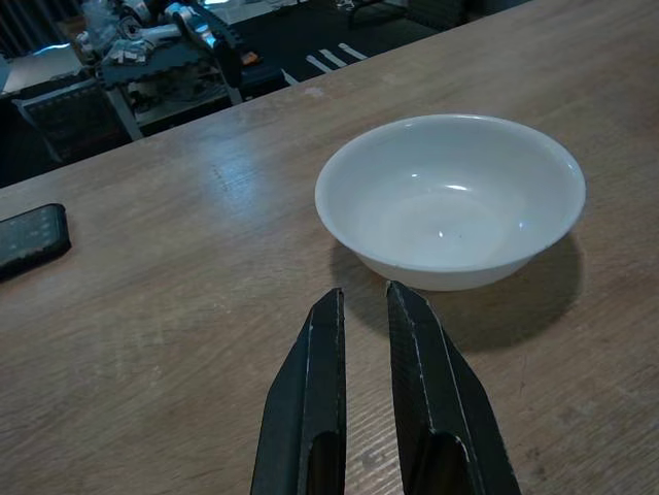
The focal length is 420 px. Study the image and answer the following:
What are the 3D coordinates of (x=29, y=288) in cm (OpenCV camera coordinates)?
(-21.9, 2.7, 30.0)

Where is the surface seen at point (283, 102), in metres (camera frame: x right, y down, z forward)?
(-0.057, -0.158, 0.453)

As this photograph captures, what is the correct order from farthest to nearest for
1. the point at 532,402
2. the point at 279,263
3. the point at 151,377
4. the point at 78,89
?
the point at 78,89, the point at 279,263, the point at 151,377, the point at 532,402

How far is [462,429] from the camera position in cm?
6.5

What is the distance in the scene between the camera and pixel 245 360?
8.96 inches

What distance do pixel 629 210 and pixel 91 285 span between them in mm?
353

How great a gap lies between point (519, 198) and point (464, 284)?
79 mm

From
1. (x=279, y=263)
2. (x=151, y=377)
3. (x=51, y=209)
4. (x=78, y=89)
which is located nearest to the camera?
(x=151, y=377)

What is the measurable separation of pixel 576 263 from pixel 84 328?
0.970 feet

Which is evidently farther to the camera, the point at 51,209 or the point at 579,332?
the point at 51,209

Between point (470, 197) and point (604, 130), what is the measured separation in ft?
0.459

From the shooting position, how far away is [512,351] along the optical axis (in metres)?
0.207

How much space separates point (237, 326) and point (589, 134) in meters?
0.292

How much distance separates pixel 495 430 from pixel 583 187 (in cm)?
21.2

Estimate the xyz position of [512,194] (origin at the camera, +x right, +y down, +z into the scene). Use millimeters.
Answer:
(107, -34, 261)

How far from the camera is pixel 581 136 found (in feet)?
1.061

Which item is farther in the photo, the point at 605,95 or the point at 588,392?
the point at 605,95

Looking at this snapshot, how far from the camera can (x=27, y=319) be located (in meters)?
0.279

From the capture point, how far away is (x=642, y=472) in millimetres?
165

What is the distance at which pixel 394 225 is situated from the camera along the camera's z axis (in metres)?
0.268

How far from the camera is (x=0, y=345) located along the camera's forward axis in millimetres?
266

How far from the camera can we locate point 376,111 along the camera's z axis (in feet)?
1.327

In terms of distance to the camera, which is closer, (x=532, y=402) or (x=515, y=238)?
(x=532, y=402)
